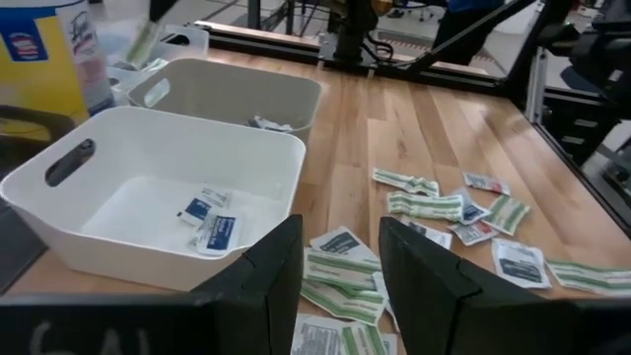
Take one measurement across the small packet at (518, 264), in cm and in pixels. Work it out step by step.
Real span ≈ 5.1 cm
Endpoints: (493, 258), (544, 270)
Span in pixels = √((544 − 493)² + (270 − 258)²) = 52 px
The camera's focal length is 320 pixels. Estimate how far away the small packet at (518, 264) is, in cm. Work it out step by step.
Depth = focal length × real span / span in pixels = 320 × 5.1 / 52 = 31.4 cm
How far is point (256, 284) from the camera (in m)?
0.06
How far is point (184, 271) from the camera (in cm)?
22.8
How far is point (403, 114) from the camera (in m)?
0.56
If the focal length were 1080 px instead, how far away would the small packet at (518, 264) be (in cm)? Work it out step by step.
Depth = focal length × real span / span in pixels = 1080 × 5.1 / 52 = 105.9 cm
